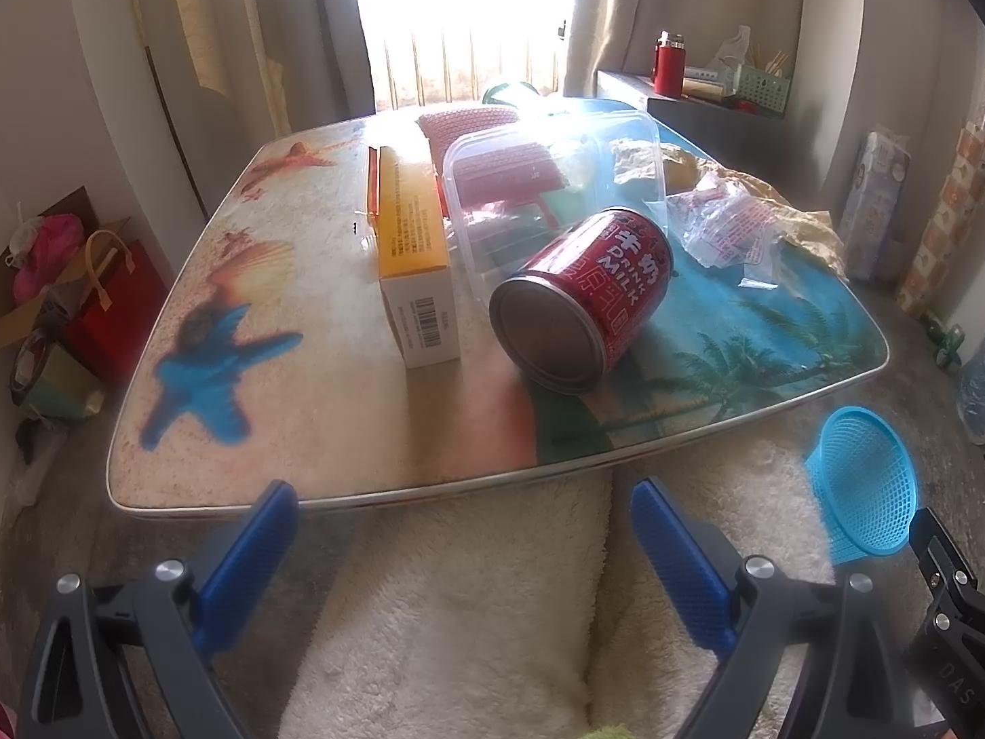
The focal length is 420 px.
With the gripper opened to 0.09 meters, will the red milk can fit between the fingers?
Yes.
Who's farther from the camera here, the beach-print table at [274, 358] or the white fleece cover?
beach-print table
In three-dimensional space, how far apart are the beach-print table and the white fleece cover at [457, 609], in m? Number only.
0.176
